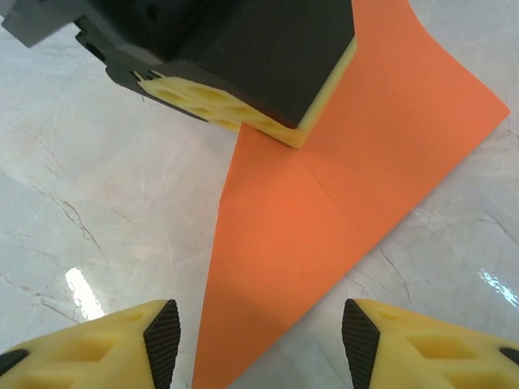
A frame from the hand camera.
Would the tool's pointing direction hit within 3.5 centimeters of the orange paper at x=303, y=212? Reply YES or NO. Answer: YES
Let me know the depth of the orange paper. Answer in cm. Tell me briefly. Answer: It's roughly 13.6 centimeters from the lens.
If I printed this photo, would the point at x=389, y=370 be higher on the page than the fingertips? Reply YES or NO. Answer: NO.
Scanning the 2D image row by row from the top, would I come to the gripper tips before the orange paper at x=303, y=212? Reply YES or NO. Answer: NO.
